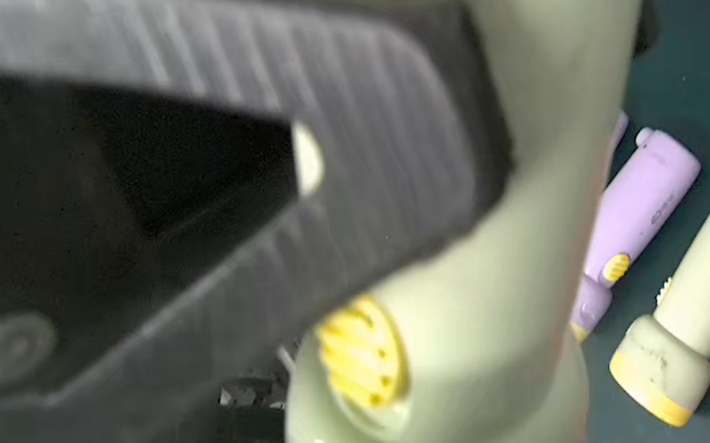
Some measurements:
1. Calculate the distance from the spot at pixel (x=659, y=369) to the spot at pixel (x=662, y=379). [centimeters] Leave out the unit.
0.4
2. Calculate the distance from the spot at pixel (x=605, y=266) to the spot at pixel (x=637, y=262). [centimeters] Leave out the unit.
3.1
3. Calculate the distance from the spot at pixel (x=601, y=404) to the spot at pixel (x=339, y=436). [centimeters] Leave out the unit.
30.4
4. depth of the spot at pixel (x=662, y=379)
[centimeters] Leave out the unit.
27.6
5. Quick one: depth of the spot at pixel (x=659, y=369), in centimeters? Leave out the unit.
27.8
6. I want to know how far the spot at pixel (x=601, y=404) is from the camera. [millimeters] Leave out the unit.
343
